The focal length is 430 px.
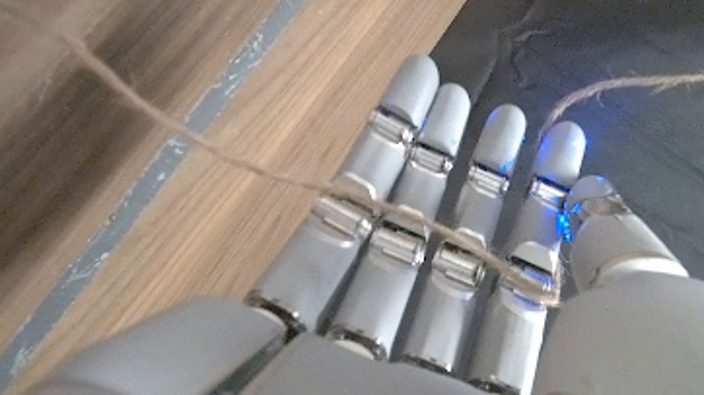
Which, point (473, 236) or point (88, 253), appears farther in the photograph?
point (88, 253)

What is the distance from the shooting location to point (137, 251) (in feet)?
0.888

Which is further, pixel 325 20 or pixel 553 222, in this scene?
pixel 325 20

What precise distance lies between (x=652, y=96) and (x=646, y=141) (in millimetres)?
57

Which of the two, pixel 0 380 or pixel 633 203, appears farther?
pixel 633 203

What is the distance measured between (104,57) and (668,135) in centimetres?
56.5

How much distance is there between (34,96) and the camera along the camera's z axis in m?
0.181

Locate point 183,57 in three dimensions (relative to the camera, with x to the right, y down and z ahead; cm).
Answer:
(-7.1, -5.6, 22.7)

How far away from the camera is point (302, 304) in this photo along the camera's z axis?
97 millimetres

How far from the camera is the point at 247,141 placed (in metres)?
0.308

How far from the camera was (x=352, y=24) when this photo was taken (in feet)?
1.132

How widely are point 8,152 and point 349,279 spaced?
13.9 cm

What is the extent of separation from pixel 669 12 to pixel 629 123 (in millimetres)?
164

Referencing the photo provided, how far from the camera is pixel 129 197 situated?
0.801ft

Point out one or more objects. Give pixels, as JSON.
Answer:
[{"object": "thin twine strand", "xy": [403, 215]}]

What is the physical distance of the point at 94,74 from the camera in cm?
19.5

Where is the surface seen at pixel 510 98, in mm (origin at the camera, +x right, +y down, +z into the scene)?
(196, -113, 520)

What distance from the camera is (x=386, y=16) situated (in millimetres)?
387
